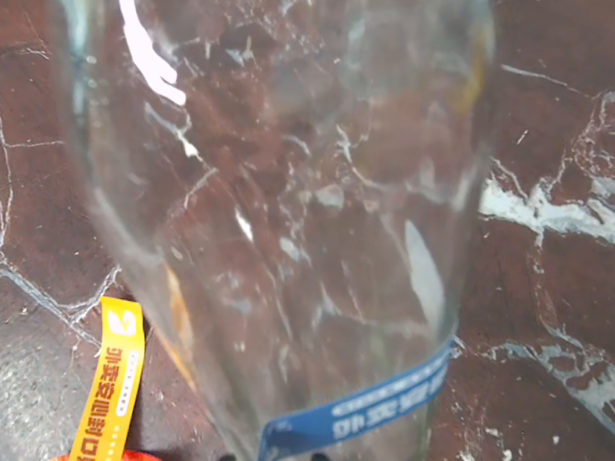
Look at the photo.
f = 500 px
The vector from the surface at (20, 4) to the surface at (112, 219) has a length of 0.128 metres.
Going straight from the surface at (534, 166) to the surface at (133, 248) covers 0.199 metres.
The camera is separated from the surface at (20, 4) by 0.260 metres.
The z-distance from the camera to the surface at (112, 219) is 0.246 metres.
